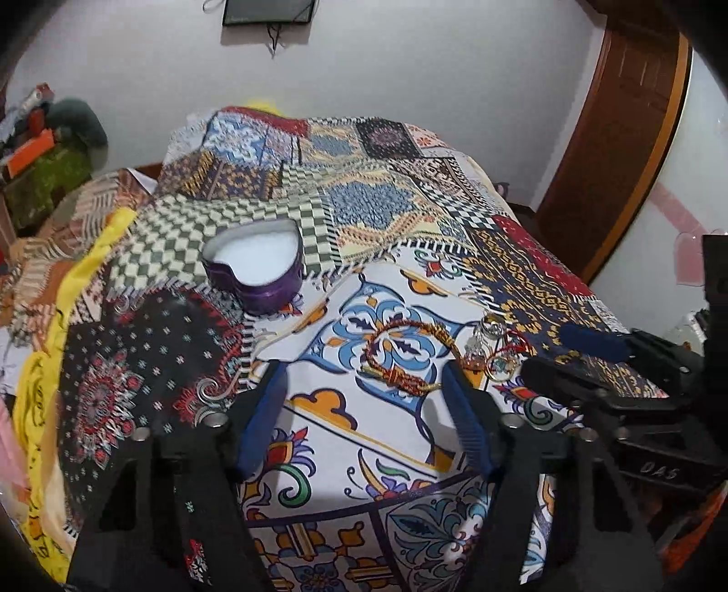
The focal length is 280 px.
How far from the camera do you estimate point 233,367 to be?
0.176 meters

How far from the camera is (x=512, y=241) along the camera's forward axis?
361 millimetres

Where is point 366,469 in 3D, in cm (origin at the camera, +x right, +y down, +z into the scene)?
(0.1, 7.6, 10.4)

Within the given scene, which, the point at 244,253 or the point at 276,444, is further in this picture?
the point at 244,253

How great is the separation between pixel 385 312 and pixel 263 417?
0.410 feet

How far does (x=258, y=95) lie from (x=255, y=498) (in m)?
1.451

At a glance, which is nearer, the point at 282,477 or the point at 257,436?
the point at 257,436

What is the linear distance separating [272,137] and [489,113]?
144.7 cm

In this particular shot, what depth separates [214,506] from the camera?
41mm

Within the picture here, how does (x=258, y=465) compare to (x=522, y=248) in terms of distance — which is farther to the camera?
(x=522, y=248)

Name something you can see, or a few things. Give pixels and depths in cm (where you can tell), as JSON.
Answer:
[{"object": "red charm bracelet", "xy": [500, 353]}, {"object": "wooden door", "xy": [614, 114]}, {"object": "purple heart-shaped box", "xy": [255, 264], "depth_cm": 23.2}, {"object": "yellow cloth", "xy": [63, 325]}, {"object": "bed", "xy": [387, 200], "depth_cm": 36.1}, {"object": "red-and-gold braided bracelet", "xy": [403, 353]}]

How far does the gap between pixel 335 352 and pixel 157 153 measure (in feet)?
5.115

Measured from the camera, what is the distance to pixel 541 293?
26.8cm

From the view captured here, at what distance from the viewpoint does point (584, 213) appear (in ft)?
4.524

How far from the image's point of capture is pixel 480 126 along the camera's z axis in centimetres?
137.3

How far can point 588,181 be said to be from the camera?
4.311 feet

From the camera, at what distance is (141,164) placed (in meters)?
1.010

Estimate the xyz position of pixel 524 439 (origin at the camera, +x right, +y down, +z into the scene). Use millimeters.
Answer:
(46, 41, 62)
